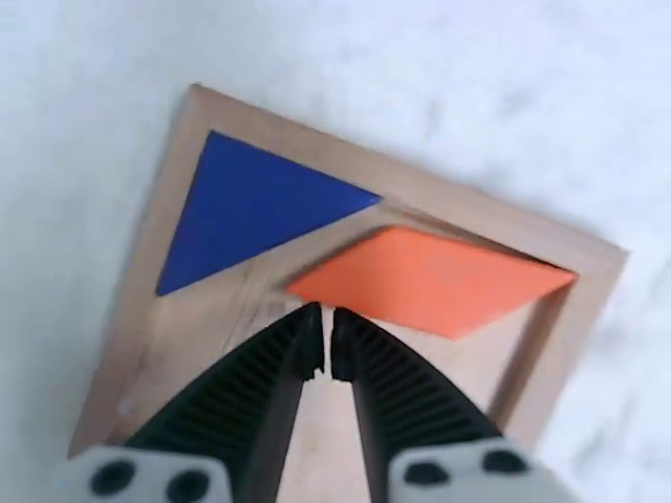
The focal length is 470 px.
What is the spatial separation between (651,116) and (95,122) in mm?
163

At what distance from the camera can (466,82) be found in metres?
0.14

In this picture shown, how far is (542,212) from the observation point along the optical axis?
140 millimetres

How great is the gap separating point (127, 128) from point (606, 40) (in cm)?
14.2

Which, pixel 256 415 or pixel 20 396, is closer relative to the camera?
pixel 256 415

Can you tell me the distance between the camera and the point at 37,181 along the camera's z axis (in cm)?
15.1

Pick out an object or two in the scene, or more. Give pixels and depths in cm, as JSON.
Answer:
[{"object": "blue triangle", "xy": [246, 204], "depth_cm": 14.1}, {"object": "wooden tray", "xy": [587, 288], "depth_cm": 14.0}]

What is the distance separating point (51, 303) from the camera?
0.15m

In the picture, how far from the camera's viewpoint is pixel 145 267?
149 millimetres

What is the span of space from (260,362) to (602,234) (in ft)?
0.34

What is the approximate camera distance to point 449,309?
0.14 metres

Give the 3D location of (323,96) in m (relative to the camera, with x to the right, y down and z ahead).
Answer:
(-0.002, -0.044, 0.142)

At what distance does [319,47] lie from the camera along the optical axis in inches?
5.52

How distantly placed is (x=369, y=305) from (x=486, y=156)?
55mm

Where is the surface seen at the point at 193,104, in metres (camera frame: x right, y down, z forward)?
(-0.040, -0.041, 0.140)

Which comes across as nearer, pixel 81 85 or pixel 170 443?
pixel 170 443

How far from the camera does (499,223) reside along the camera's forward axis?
0.14 metres

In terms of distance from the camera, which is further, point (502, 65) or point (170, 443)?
point (502, 65)
